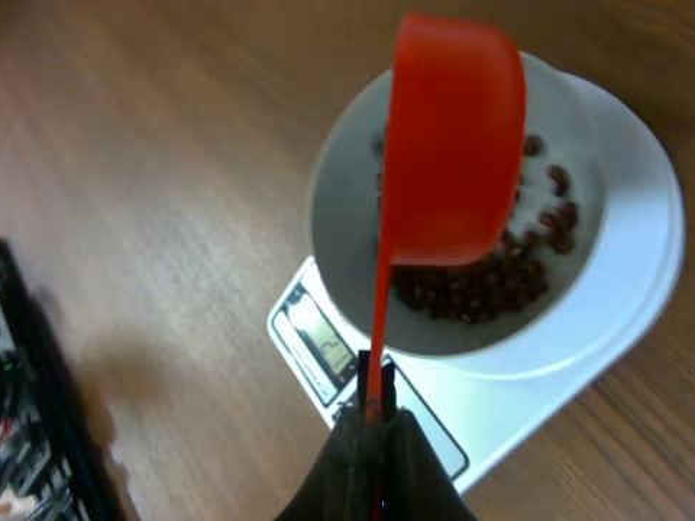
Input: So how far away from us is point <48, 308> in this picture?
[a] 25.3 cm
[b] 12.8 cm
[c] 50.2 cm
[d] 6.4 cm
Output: [c] 50.2 cm
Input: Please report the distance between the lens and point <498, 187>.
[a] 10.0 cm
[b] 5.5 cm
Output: [a] 10.0 cm
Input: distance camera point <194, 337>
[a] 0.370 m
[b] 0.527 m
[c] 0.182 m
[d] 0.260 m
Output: [a] 0.370 m
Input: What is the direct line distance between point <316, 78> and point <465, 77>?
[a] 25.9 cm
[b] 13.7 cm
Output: [a] 25.9 cm
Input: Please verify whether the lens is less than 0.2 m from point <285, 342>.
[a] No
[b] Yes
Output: [a] No
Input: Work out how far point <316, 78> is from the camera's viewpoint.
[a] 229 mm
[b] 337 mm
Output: [b] 337 mm
